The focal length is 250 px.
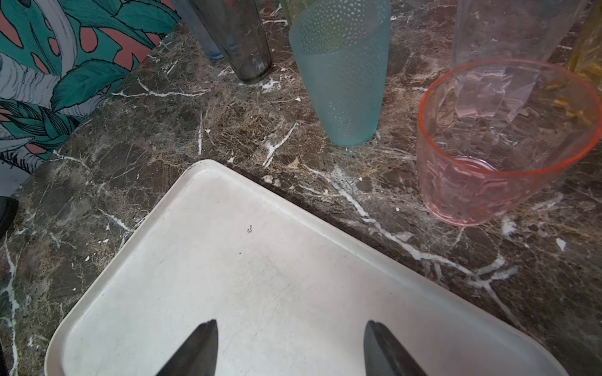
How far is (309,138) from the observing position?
303 mm

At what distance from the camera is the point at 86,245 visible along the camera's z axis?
324 mm

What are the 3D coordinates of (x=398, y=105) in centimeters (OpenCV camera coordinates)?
(11.0, -8.7, 28.9)

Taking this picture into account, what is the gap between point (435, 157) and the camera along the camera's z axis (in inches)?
5.99

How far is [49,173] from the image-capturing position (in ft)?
1.463

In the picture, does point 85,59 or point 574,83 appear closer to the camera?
point 574,83

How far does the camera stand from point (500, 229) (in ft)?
0.662

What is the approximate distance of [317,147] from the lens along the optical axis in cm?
29.3

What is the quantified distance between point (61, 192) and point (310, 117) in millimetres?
445

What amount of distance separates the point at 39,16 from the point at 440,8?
2.297 ft

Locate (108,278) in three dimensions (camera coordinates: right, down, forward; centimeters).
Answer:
(-23.0, 10.1, 27.8)

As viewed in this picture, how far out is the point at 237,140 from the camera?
0.338 m

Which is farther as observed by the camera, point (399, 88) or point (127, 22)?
point (127, 22)

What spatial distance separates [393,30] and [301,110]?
169mm

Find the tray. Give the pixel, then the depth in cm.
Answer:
(244, 272), 23.8 cm

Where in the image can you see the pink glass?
(502, 159)

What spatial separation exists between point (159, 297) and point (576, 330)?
337 millimetres

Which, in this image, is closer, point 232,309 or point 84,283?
point 232,309

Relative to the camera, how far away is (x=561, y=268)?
0.591 feet
